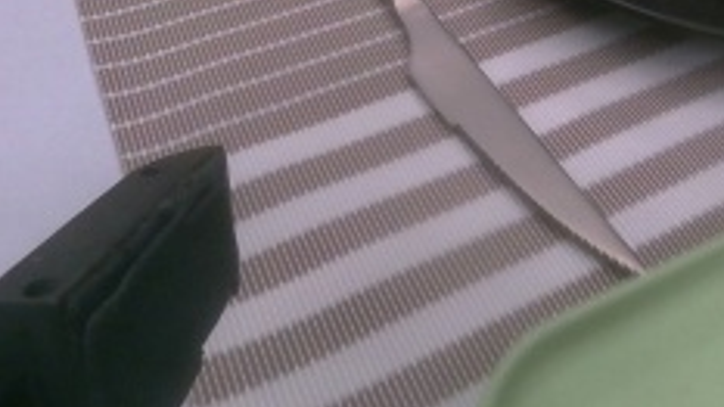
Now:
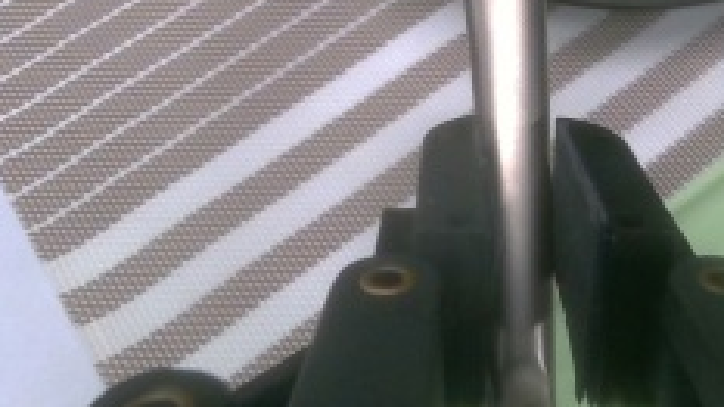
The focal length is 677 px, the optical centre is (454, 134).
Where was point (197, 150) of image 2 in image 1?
[299, 115]
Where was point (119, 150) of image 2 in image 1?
[225, 105]
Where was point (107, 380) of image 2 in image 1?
hidden
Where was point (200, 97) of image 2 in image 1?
[311, 74]
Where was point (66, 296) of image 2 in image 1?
hidden
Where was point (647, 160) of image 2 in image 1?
out of view
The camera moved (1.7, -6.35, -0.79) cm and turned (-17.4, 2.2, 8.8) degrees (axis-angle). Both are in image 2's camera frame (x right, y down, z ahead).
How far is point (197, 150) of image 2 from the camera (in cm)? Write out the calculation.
Match in image 1: (299, 115)
Lens distortion: small
With the camera's turn undone = (299, 115) rotated by (17.4, -2.2, -8.8) degrees = (245, -71)
Disparity in y = -71 - 150 = -221 px
Pixels from centre = -71 - 134 = -205 px
Depth = (focal length · move down - pixels from centre · move ahead) / disparity = (677 · (-6.35) - (-205) · (-0.79)) / (-221) = (-4298.95 - 161.95) / (-221) = -4460.9 / (-221) = 20.2 cm
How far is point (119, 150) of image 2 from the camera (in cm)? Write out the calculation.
Match in image 1: (225, 105)
Lens distortion: small
With the camera's turn undone = (225, 105) rotated by (17.4, -2.2, -8.8) degrees = (164, -70)
Disparity in y = -70 - 150 = -220 px
Pixels from centre = -70 - 134 = -204 px
Depth = (focal length · move down - pixels from centre · move ahead) / disparity = (677 · (-6.35) - (-204) · (-0.79)) / (-220) = (-4298.95 - 161.16) / (-220) = -4460.11 / (-220) = 20.3 cm
